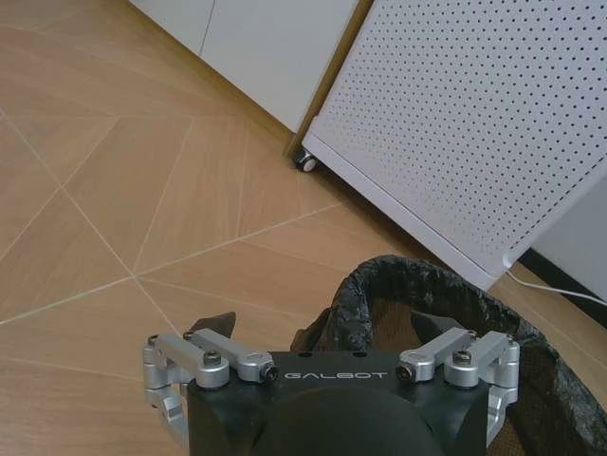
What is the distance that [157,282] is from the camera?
0.521 metres

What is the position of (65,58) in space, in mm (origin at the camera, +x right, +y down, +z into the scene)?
(-576, -422, 891)

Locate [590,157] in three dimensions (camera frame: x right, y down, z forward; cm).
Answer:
(48.1, -12.9, 62.4)

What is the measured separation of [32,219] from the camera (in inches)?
19.93

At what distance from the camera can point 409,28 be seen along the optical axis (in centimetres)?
74.3

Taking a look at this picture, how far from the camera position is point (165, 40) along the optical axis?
119.5 centimetres

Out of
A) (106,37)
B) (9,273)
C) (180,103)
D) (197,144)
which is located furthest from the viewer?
(106,37)

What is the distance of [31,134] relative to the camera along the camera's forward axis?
2.086 ft

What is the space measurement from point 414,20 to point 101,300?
741 mm

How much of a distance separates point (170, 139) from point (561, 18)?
760 millimetres

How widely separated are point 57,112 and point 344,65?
602 mm

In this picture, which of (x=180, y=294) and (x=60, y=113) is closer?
(x=180, y=294)

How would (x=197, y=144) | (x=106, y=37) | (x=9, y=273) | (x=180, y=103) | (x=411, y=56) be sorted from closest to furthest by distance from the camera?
(x=9, y=273)
(x=411, y=56)
(x=197, y=144)
(x=180, y=103)
(x=106, y=37)

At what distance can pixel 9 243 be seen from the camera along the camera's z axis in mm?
464

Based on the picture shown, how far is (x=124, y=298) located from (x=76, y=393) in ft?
0.428

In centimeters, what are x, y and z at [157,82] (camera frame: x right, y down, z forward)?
(-40.0, -41.1, 101.0)

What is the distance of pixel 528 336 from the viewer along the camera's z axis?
31.9cm

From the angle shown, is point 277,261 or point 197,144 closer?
point 277,261

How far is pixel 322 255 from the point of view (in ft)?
2.454

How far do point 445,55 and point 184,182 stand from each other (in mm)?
561

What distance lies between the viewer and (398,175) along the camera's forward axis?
0.830 m

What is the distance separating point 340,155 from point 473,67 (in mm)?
334
